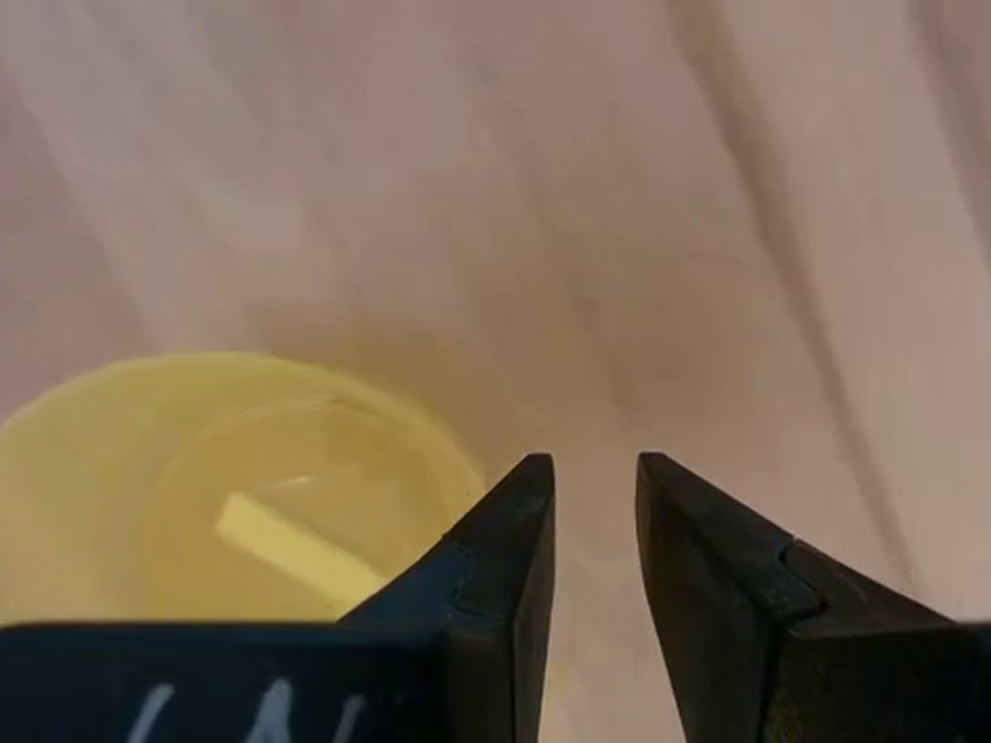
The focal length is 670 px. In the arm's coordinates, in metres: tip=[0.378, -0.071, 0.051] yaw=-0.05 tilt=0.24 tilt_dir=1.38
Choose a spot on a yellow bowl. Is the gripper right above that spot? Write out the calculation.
Yellow bowl: pixel (120, 496)
Spot straight below the gripper: (575, 431)
Gap right in the picture ≈ -0.107 m
Gap up in the picture ≈ -0.013 m
Picture right, in the arm's axes = (cos(yaw), sin(yaw)) = (cos(-0.05), sin(-0.05)) = (0.999, -0.050)
Picture up, in the arm's axes = (-sin(yaw), cos(yaw)) = (0.050, 0.999)
Move = gap right · picture right + gap up · picture up = -0.107 · (0.999, -0.050) + (-0.013) · (0.050, 0.999) = (-0.108, -0.008) m
New position = tip + move = (0.378, -0.071) + (-0.108, -0.008) = (0.270, -0.079) m
Length of the move = √((-0.108)² + (-0.008)²) = 0.108 m
Lined up (within 0.02 m)? 0.108 ≥ 0.02, so no
